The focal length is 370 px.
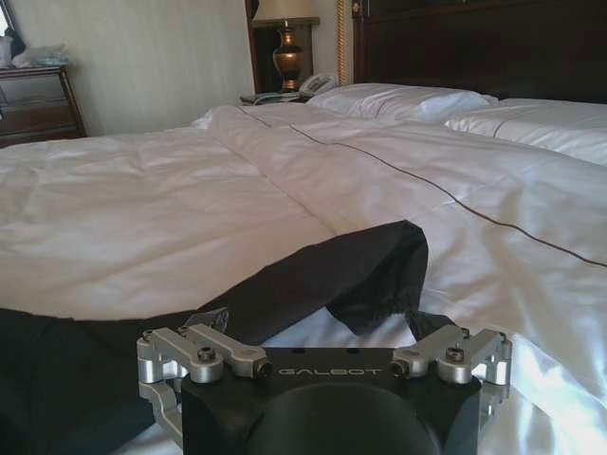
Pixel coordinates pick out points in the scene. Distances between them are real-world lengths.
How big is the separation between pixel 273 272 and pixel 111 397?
201mm

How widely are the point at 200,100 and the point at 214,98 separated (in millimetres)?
143

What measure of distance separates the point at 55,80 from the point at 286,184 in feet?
8.549

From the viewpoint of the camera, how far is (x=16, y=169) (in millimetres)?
1143

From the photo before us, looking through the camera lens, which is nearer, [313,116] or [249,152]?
[249,152]

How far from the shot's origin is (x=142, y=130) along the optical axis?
3387mm

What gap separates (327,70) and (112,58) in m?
1.890

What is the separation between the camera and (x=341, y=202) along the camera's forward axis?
0.650 metres

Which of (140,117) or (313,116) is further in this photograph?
(140,117)

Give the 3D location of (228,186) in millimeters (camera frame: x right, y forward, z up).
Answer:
(-164, 863, 103)

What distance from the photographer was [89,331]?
0.399 m

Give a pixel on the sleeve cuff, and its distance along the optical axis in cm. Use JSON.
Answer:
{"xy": [379, 275], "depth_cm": 43.7}

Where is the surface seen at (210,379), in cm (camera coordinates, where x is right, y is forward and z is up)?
(-2.9, 12.2, -4.9)

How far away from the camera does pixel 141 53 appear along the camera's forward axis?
317.1 cm

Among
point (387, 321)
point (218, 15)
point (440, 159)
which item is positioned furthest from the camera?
point (218, 15)

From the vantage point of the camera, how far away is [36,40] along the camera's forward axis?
110.75 inches

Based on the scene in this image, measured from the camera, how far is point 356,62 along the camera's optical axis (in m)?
2.129

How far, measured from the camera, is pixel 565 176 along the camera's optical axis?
616 mm
